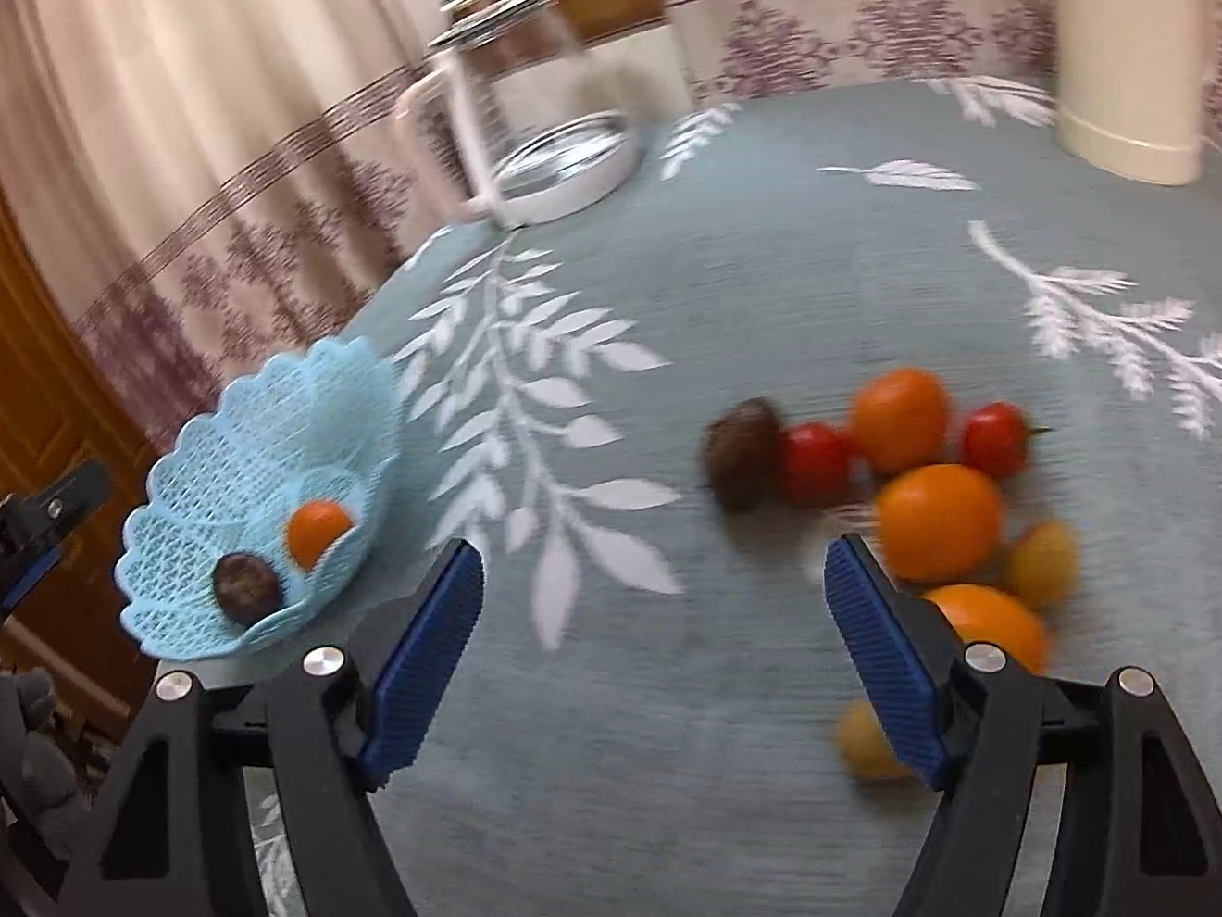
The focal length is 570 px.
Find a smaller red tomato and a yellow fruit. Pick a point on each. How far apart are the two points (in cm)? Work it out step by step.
Smaller red tomato: pixel (816, 454), depth ~ 19.1 cm
Yellow fruit: pixel (1041, 558), depth ~ 13.4 cm
Difference across the image ~ 6.4 cm
Depth difference = 19.1 - 13.4 = 5.7 cm
Straight-line distance = sqrt(difference across the image**2 + depth difference**2) = sqrt(6.4**2 + 5.7**2) = 8.6 cm
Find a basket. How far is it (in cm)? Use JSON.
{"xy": [306, 429], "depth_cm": 32.1}
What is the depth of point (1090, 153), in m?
0.288
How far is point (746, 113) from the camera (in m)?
0.493
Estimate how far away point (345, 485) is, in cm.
29.4
